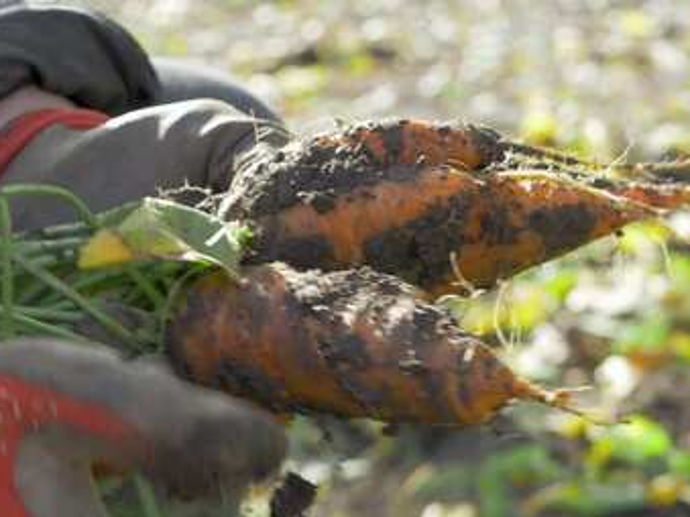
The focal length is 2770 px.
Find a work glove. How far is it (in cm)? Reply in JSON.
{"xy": [115, 157], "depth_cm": 99.6}
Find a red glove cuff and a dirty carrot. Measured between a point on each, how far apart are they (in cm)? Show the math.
Red glove cuff: at (13, 149), depth ~ 101.3 cm
Dirty carrot: at (338, 347), depth ~ 89.2 cm
Difference across the image ~ 13.9 cm
Depth difference = 101.3 - 89.2 = 12.1 cm
Distance = sqrt(difference across the image**2 + depth difference**2) = sqrt(13.9**2 + 12.1**2) = 18.4 cm
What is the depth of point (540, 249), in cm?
97.3
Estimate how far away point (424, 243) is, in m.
0.952
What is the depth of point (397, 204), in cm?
94.2
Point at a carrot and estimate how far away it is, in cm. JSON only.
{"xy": [440, 202], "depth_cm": 94.7}
